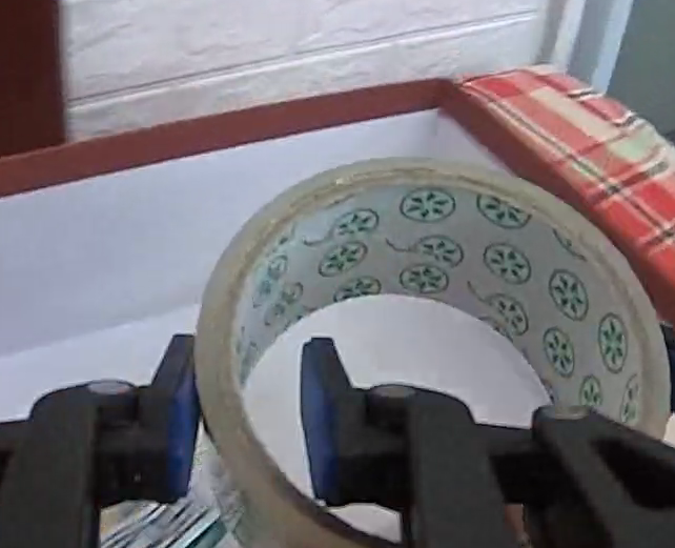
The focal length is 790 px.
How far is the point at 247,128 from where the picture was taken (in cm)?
30.4

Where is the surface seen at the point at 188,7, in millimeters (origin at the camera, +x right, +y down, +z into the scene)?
(-89, -161, 451)

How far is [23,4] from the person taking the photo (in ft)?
1.184

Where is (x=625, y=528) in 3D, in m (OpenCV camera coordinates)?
(0.028, 0.025, 0.070)

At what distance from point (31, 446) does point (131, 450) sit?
0.016 metres

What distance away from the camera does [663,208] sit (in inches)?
18.78

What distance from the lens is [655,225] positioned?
0.462 metres

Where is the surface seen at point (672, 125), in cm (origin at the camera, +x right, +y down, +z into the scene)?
(43.8, -17.9, 94.1)

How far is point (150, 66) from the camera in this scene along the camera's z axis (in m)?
0.459

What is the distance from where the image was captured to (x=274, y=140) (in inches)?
12.38

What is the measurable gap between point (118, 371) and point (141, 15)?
0.222 metres

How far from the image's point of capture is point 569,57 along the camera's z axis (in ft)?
2.319

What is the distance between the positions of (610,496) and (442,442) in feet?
0.069

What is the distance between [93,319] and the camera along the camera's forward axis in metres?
0.327

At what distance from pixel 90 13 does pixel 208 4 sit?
0.079 m

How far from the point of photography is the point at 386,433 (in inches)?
3.97

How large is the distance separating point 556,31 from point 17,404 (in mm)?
575
